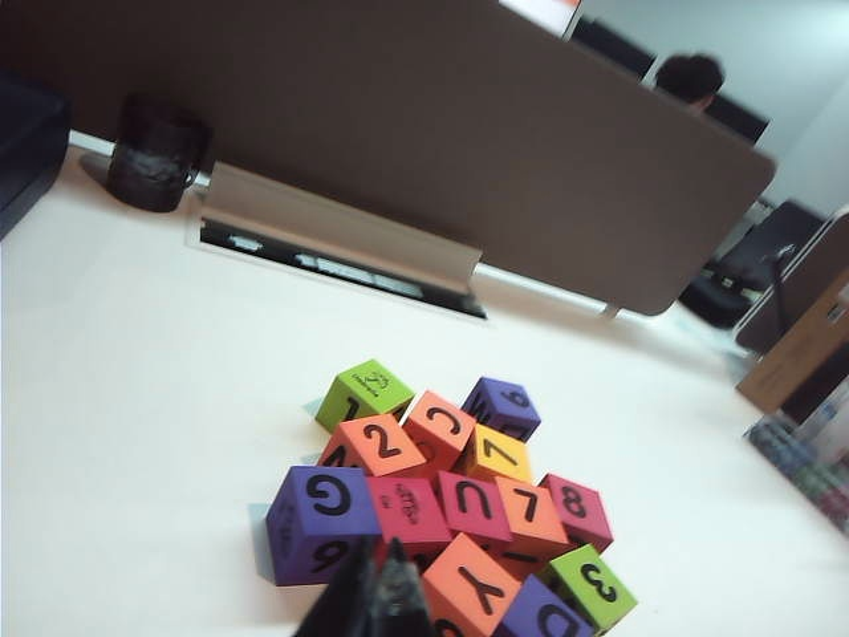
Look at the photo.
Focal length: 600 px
> Right or left: which way to slide the gripper toward the green block @ column 366, row 390?
Left!
> Does the TCP fall short of the green block @ column 366, row 390 after 200mm along its heading?
Yes
> Align with the orange block @ column 373, row 443: left or right?
Looks like left.
> With 440mm more along my pointing direction, would I still be short of the orange block @ column 373, row 443?
No
